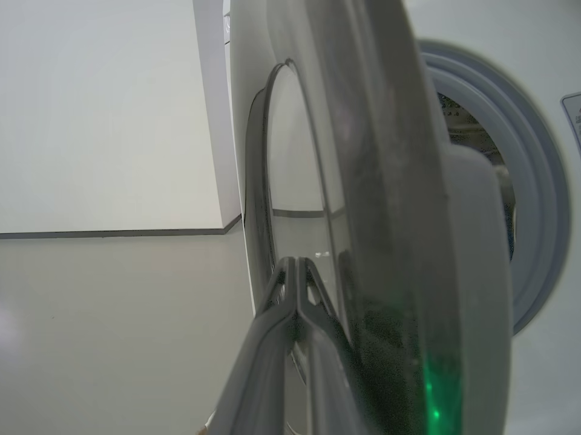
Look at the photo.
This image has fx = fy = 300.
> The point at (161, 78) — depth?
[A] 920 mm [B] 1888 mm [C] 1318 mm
[C] 1318 mm
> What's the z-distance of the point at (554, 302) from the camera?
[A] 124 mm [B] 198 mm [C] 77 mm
[B] 198 mm
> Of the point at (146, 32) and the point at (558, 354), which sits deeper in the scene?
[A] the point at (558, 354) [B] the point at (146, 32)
[B] the point at (146, 32)
